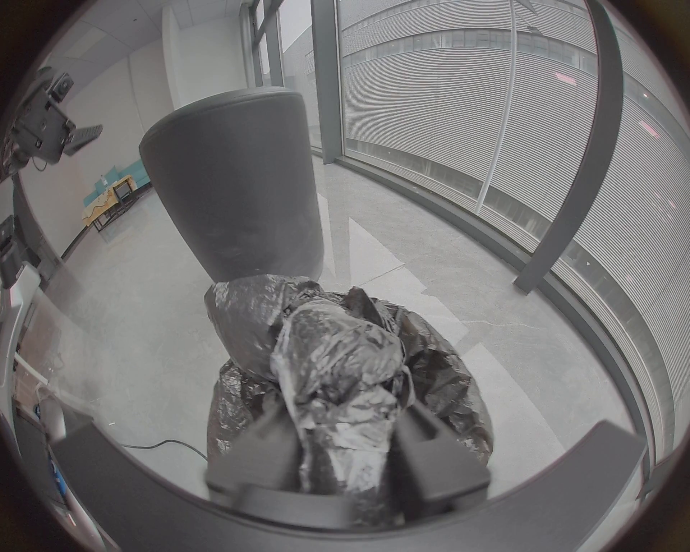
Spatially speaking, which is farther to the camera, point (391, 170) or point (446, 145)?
point (391, 170)

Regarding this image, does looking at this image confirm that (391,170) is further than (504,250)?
Yes

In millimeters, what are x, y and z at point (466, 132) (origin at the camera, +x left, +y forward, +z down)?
(-466, 520, -554)

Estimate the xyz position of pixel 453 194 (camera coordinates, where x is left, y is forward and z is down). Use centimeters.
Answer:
(-48.4, 71.6, -36.6)

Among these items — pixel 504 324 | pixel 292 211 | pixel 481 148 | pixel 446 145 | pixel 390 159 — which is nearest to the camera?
pixel 292 211

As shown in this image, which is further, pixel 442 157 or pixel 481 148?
pixel 442 157

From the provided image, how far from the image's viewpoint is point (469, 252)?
59.2 cm

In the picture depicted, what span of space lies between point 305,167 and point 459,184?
695 mm

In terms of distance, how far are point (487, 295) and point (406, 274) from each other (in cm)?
25.6

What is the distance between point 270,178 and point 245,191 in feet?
0.140

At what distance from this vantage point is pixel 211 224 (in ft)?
0.878

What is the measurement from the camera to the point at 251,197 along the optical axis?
0.254 metres

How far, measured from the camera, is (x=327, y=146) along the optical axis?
48.80 inches

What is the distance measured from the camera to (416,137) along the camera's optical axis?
0.727 meters

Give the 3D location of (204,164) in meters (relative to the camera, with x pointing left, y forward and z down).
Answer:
(0.193, 0.193, -0.155)

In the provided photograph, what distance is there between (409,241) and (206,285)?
0.741 meters

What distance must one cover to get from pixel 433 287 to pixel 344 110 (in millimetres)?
1359

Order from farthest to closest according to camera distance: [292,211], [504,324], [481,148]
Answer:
1. [481,148]
2. [504,324]
3. [292,211]

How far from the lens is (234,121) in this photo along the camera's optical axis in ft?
0.561

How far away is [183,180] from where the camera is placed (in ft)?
0.675

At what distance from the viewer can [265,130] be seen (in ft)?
0.671

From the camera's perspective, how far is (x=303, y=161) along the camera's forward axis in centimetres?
29.2

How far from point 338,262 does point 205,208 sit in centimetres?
41.1
